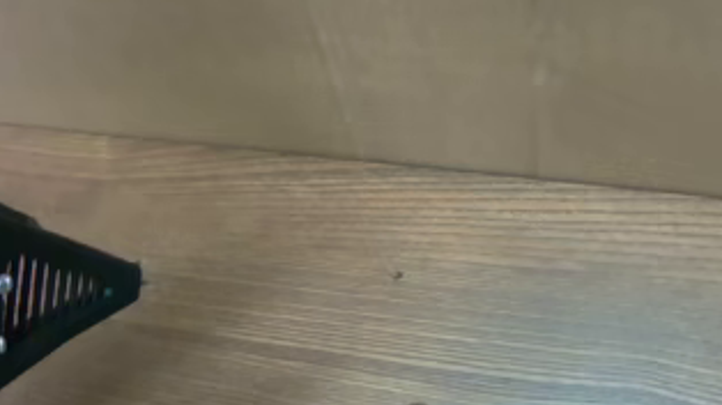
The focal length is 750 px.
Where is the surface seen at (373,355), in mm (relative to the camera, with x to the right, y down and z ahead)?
(10, 108, 529)

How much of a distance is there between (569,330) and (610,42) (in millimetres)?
197

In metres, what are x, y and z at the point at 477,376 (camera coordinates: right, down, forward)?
(0.080, 0.118, 0.503)

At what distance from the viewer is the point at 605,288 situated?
0.51 meters

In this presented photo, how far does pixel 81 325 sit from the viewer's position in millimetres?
287

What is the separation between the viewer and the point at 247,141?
643mm

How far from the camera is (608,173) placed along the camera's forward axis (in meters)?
0.54

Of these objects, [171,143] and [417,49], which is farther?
[171,143]

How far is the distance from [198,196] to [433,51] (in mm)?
254

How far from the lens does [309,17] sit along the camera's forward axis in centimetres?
49.0

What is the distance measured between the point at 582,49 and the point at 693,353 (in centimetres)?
21.4

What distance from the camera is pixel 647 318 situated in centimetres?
49.6

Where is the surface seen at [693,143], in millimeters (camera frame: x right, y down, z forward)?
(227, -40, 491)

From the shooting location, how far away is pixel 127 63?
594 mm

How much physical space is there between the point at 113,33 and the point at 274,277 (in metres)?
0.21

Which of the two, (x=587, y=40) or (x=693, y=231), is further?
(x=693, y=231)

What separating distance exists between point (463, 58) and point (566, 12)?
0.262 ft

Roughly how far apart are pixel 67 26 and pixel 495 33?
0.32 meters

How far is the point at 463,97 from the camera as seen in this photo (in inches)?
20.38

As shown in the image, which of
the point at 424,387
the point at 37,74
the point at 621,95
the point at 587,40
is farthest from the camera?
the point at 37,74

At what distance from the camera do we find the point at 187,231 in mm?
621

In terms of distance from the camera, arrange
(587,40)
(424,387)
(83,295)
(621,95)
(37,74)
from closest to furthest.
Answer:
(83,295), (587,40), (621,95), (424,387), (37,74)

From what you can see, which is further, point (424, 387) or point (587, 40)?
point (424, 387)
